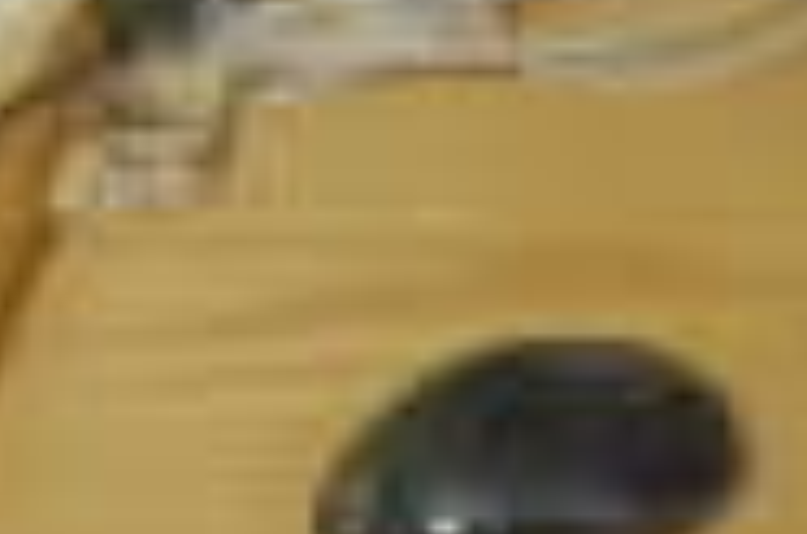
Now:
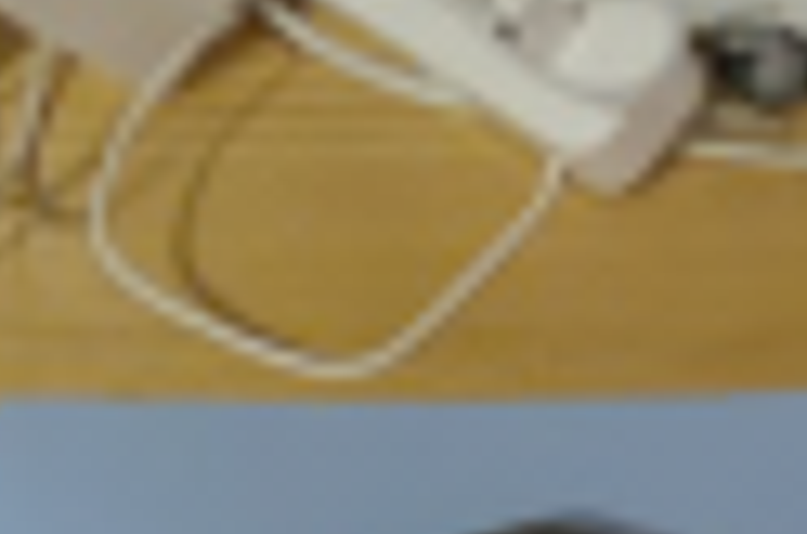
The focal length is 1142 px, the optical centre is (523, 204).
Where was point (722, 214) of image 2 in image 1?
out of view
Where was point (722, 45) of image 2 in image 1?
out of view
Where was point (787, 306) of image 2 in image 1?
out of view
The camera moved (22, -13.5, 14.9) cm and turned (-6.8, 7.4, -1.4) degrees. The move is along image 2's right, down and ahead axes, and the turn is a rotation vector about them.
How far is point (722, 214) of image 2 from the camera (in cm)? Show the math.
Match in image 1: out of view, so can't triangulate
Depth ≈ 27.8 cm
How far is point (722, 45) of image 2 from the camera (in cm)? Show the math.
Match in image 1: out of view, so can't triangulate
Depth ≈ 29.4 cm
